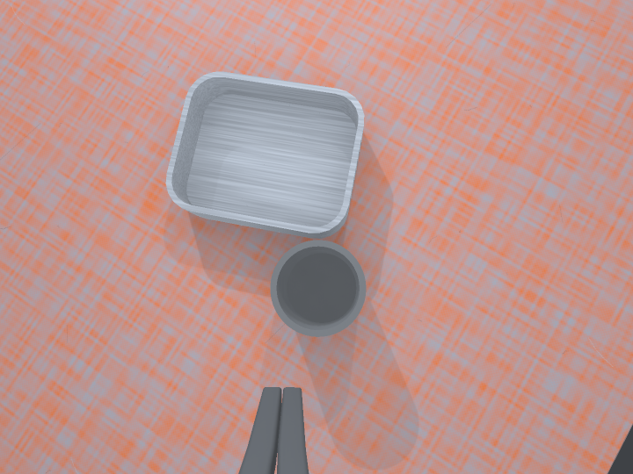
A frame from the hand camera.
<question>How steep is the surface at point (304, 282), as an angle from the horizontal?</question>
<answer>approx. 0°</answer>
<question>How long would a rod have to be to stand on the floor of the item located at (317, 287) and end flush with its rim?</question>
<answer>approx. 37 mm</answer>
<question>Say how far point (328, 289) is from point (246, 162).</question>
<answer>approx. 101 mm</answer>
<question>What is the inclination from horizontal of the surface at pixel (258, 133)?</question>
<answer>approx. 0°</answer>
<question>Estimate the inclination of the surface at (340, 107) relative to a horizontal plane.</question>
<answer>approx. 89°</answer>
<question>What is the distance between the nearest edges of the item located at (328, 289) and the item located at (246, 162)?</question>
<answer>approx. 6 mm</answer>
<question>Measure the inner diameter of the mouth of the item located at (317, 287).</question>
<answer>approx. 44 mm</answer>
